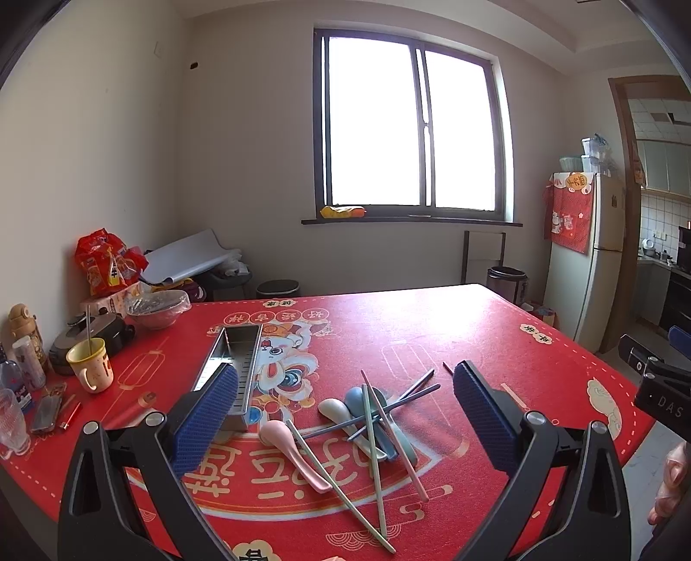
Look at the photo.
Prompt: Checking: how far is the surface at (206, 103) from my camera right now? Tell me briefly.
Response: From where the picture was taken, the surface at (206, 103) is about 1.161 metres away.

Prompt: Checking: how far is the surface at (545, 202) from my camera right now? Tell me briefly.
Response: From where the picture was taken, the surface at (545, 202) is about 1.509 metres away.

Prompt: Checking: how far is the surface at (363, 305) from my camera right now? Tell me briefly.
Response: From where the picture was taken, the surface at (363, 305) is about 0.752 metres away.

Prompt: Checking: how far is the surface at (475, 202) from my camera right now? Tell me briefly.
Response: From where the picture was taken, the surface at (475, 202) is about 1.698 metres away.

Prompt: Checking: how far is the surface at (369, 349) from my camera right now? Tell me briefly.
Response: From where the picture was taken, the surface at (369, 349) is about 0.526 metres away.

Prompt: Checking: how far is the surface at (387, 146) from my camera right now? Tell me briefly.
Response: From where the picture was taken, the surface at (387, 146) is about 1.500 metres away.

